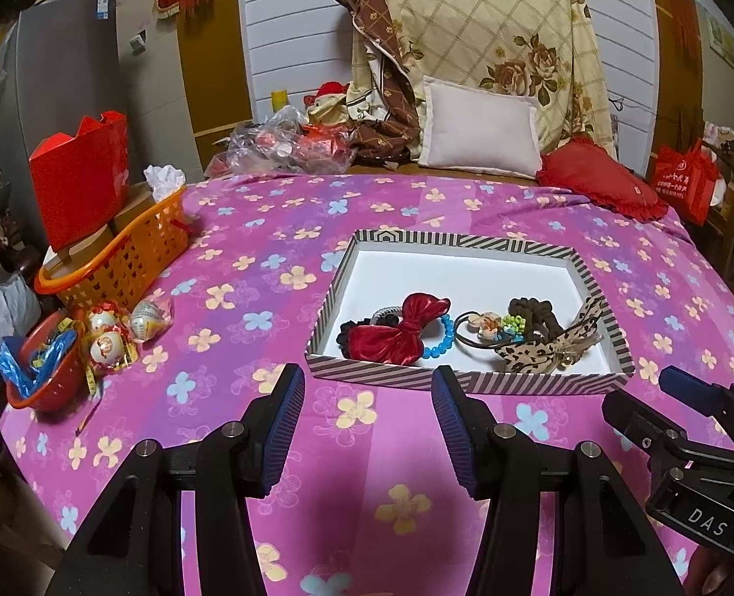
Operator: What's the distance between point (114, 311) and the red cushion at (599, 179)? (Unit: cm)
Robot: about 108.0 cm
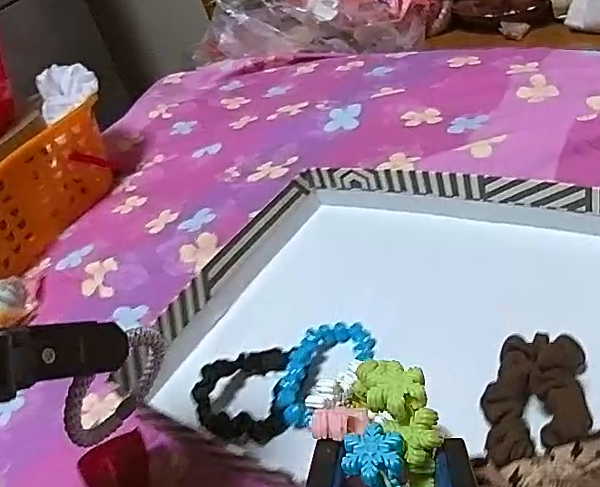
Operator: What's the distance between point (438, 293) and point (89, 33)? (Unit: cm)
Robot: about 137.9 cm
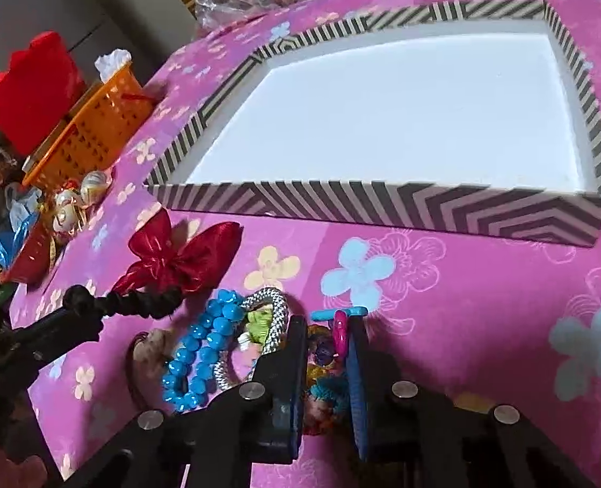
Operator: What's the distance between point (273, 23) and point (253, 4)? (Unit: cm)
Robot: about 29.5 cm
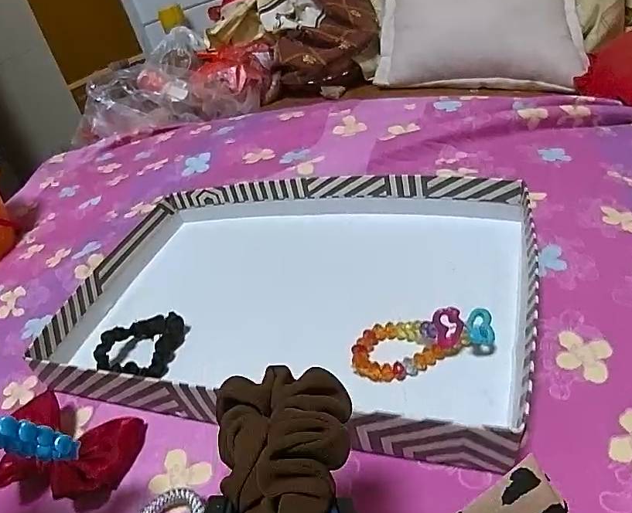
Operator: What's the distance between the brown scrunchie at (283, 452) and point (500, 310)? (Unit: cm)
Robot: about 20.7 cm
